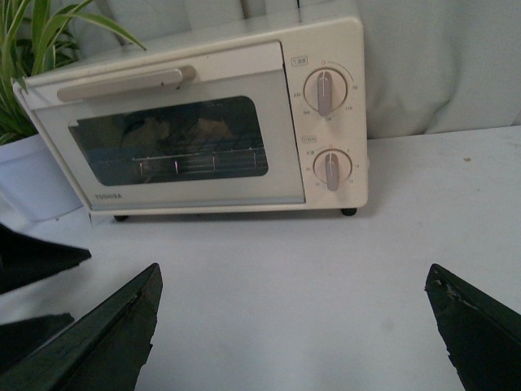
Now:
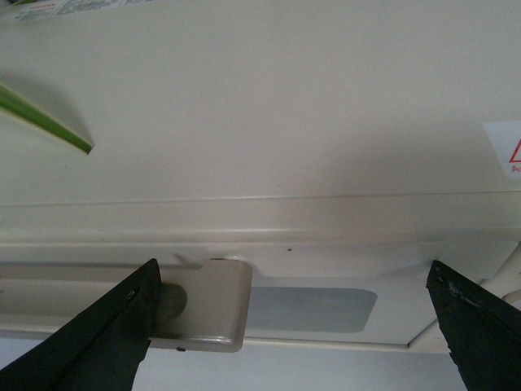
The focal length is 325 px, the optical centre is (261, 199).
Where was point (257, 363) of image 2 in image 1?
[214, 238]
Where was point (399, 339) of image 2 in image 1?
[287, 182]
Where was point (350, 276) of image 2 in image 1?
[228, 82]
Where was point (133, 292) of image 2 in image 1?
on the gripper
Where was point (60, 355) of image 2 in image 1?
on the gripper
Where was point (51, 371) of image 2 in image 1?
on the gripper
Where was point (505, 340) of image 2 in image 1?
on the gripper
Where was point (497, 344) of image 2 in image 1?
on the gripper
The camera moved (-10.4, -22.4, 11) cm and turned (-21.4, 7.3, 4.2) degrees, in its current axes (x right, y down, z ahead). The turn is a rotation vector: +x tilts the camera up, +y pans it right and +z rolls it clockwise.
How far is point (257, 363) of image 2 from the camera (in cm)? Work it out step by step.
Match in image 1: (214, 238)
Lens distortion: small
Without the rotation = (214, 238) rotated by (21.4, -7.3, -4.2) degrees = (167, 119)
Parallax in y = 119 - 363 = -244 px
Pixels from centre = 119 - 199 = -80 px
Depth = (focal length * move down - pixels from centre * move ahead) / parallax = (325 * (-22.4) - (-80) * 11) / (-244) = (-7280 - (-880)) / (-244) = -6400 / (-244) = 26.2 cm
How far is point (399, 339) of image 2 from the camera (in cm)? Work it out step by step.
Match in image 1: (287, 182)
Lens distortion: small
Without the rotation = (287, 182) rotated by (21.4, -7.3, -4.2) degrees = (239, 51)
Parallax in y = 51 - 339 = -288 px
Pixels from centre = 51 - 199 = -148 px
Depth = (focal length * move down - pixels from centre * move ahead) / parallax = (325 * (-22.4) - (-148) * 11) / (-288) = (-7280 - (-1628)) / (-288) = -5652 / (-288) = 19.6 cm
